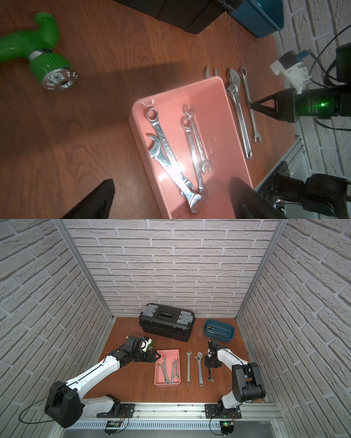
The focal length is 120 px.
Along the camera's viewing axis, the wrenches at (167, 148) is 0.231 m out.
The direct distance between the point at (246, 112) and the wrenches at (167, 148) works out to 0.286 m.
The additional distance from the camera to the point at (127, 50), beyond the point at (47, 134), is 0.060 m.
The point at (89, 167) has a depth from the camera of 0.175 m.
The point at (127, 50) and the point at (89, 167) sit about 0.185 m from each other.
Between the point at (246, 112) and the point at (113, 78), the nearer to the camera turns out to be the point at (113, 78).
In this image, the depth of the point at (262, 86) is roughly 0.447 m.
